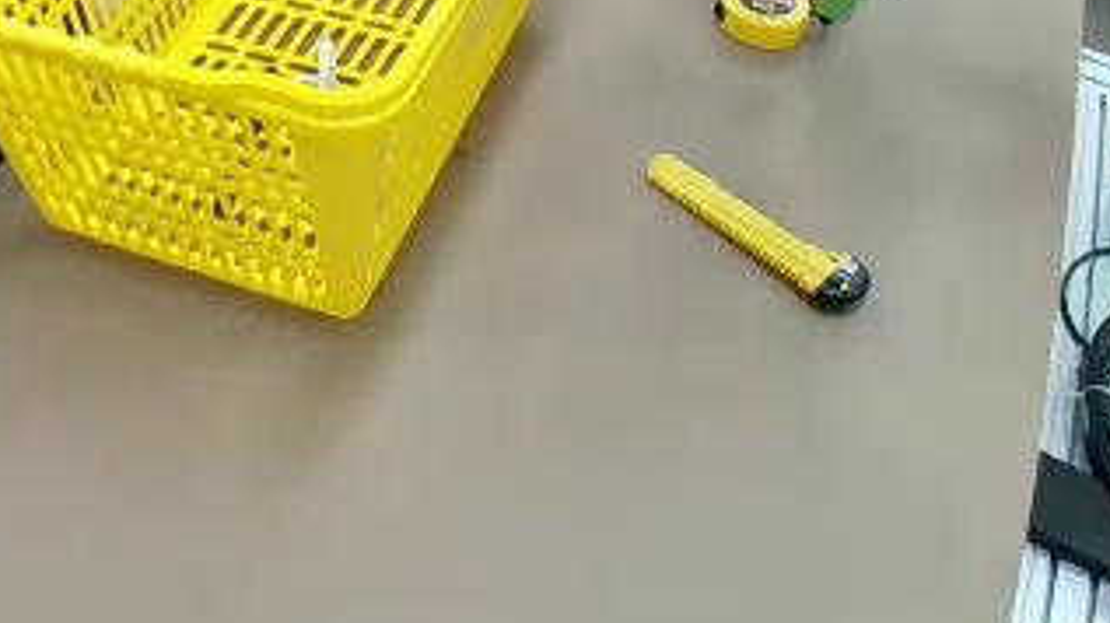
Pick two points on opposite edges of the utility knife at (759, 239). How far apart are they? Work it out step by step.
Real size ≈ 13.8 cm
Edges: (649, 177), (862, 298)
Size in pixels = sqrt((862 - 649)^2 + (298 - 177)^2) = 245 px
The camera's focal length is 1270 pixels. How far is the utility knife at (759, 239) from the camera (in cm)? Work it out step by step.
Depth = focal length * real size / size in pixels = 1270 * 13.8 / 245 = 71.5 cm
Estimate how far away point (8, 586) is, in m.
0.536
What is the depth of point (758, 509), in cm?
59.9
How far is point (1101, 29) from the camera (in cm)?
226.4
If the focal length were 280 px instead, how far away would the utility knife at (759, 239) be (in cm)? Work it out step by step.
Depth = focal length * real size / size in pixels = 280 * 13.8 / 245 = 15.8 cm
